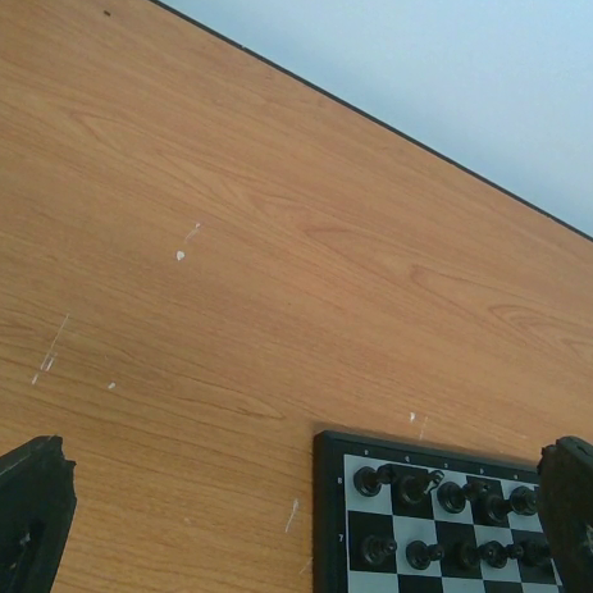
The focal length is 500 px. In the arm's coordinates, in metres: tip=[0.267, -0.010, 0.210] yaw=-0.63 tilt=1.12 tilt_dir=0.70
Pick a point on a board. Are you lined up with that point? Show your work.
Board: pixel (347, 516)
Where the gripper would land if lowered vertically: (127, 576)
Offset right in the picture ≈ 0.115 m
Offset up in the picture ≈ 0.036 m
Picture right, in the arm's axes = (cos(yaw), sin(yaw)) = (cos(-0.63), sin(-0.63)) = (0.808, -0.589)
Picture up, in the arm's axes = (-sin(yaw), cos(yaw)) = (0.589, 0.808)
Move = offset right × picture right + offset up × picture up = 0.115 × (0.808, -0.589) + 0.036 × (0.589, 0.808) = (0.114, -0.039) m
New position = tip + move = (0.267, -0.010) + (0.114, -0.039) = (0.381, -0.049) m
Length of the move = √(0.114² + (-0.039)²) = 0.120 m
Lined up (within 0.02 m)? 0.120 ≥ 0.02, so no
